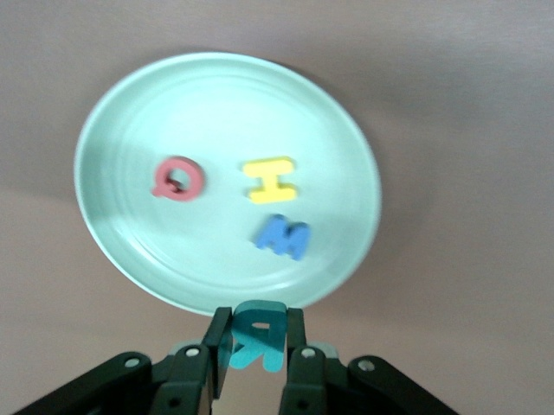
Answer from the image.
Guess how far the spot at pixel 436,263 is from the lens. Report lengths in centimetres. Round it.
28 cm.
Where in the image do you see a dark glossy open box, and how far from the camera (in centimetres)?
This photo doesn't show any dark glossy open box.
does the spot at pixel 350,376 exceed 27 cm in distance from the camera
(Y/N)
N.
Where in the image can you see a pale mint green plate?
173,113
